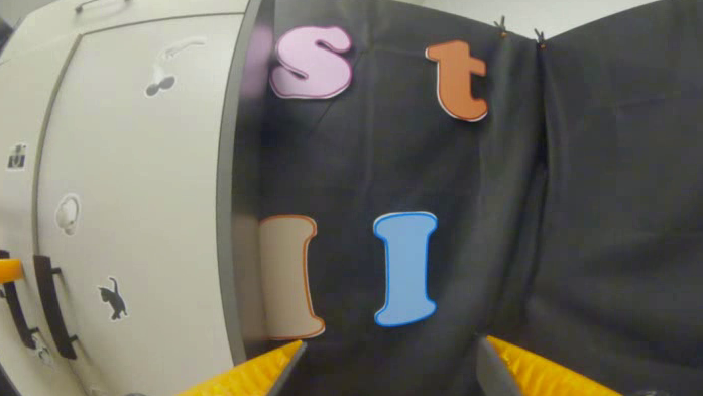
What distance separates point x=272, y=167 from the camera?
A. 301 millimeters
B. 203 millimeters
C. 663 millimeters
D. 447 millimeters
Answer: C.
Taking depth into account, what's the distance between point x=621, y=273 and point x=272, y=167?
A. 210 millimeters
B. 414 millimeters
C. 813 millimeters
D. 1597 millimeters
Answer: C.
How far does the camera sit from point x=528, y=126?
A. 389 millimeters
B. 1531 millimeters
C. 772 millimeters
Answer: C.
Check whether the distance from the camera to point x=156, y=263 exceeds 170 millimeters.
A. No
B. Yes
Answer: B.
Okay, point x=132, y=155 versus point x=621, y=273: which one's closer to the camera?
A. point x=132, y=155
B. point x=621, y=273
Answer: A.
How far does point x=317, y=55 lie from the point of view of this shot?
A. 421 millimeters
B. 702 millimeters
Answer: B.
